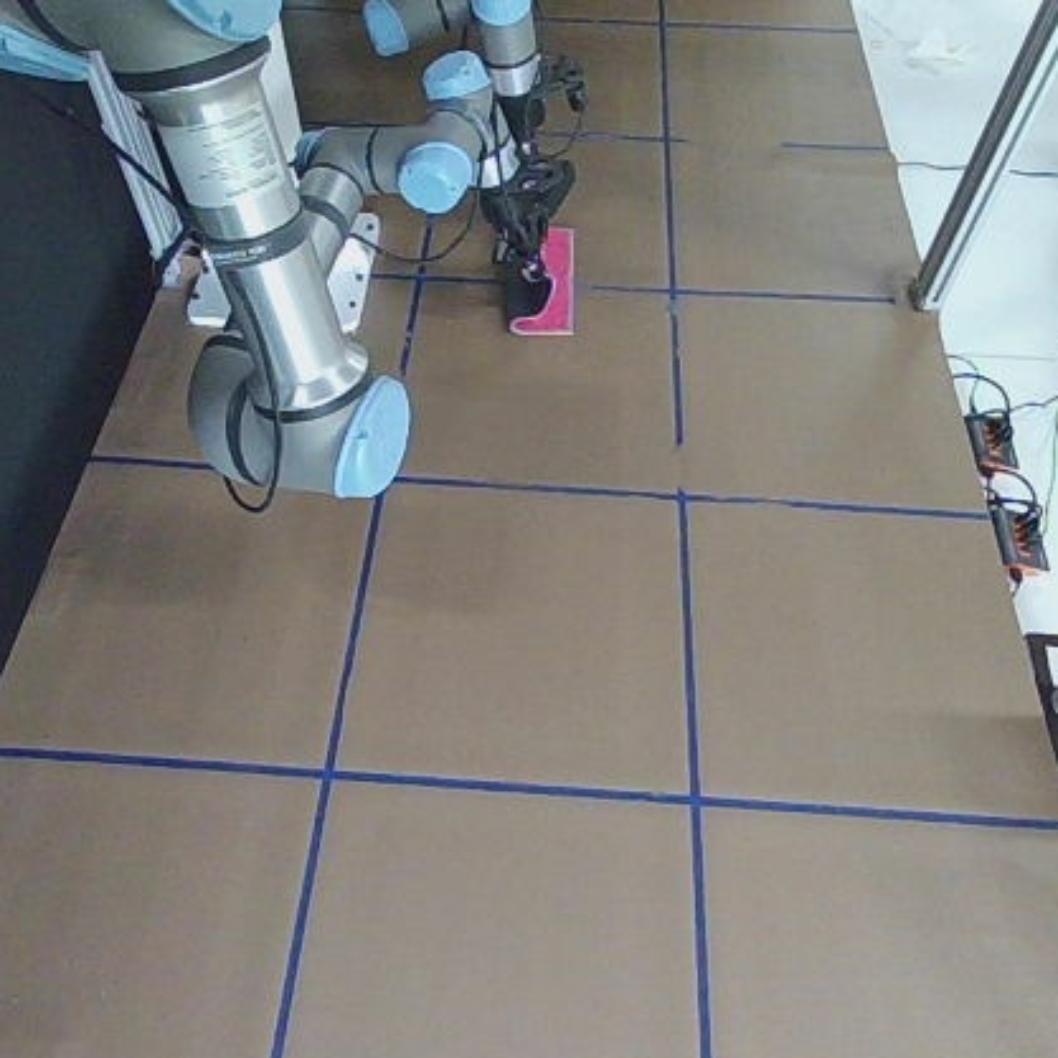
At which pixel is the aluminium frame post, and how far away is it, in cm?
(1016, 143), 118.5 cm
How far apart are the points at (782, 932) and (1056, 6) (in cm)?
106.7
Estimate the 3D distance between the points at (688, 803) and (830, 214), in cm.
105.6
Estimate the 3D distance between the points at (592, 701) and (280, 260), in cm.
59.6
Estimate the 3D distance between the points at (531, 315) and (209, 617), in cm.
64.1
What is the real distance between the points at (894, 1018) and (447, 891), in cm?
44.2
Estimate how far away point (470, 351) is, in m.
1.396
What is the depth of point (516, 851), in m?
0.978
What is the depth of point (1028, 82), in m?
1.134
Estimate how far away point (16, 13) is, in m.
0.636
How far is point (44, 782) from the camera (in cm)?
101.8
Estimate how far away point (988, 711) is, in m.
1.066
